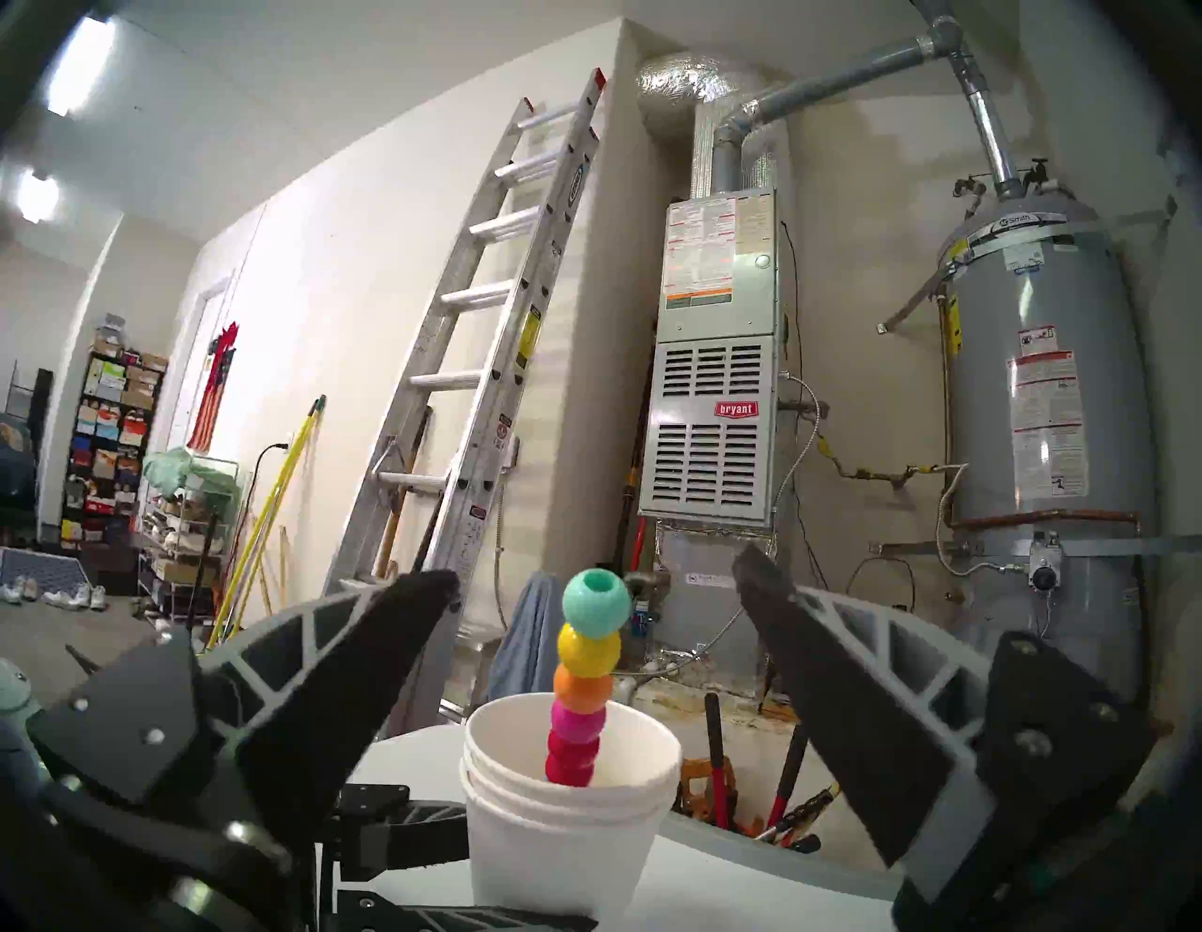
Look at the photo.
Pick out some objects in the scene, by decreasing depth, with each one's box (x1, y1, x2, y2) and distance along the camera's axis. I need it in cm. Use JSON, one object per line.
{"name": "yellow pole", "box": [207, 396, 325, 649], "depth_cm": 195.5}
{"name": "silver duct pipe", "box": [636, 50, 770, 139], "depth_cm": 183.8}
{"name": "aluminum ladder", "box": [324, 69, 606, 736], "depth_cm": 110.8}
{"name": "blue gray cloth", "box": [487, 571, 564, 700], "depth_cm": 98.3}
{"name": "red handled tool", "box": [767, 722, 808, 828], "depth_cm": 76.1}
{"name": "white paper cup", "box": [460, 693, 681, 926], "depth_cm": 13.9}
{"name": "colorful bead stick", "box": [545, 569, 632, 787], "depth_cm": 10.8}

